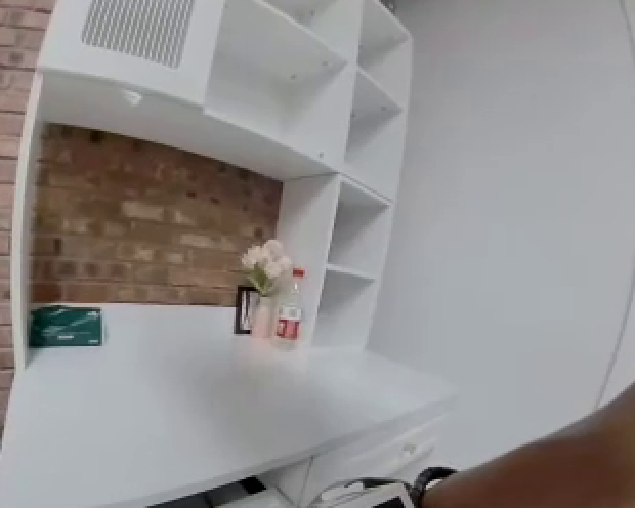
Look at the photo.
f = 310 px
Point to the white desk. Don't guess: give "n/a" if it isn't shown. (187, 410)
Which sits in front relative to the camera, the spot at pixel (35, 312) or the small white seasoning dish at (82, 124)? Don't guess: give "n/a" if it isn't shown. n/a
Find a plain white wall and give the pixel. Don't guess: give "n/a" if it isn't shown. (515, 175)
